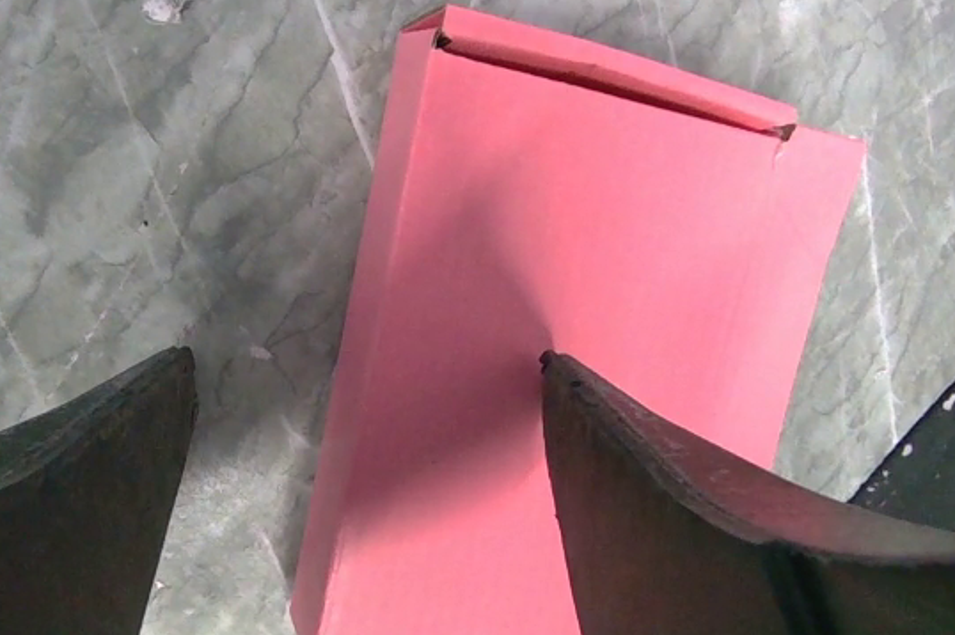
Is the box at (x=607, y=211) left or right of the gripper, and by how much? Right: 1.9 inches
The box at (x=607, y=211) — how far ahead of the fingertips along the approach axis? 0.9 inches
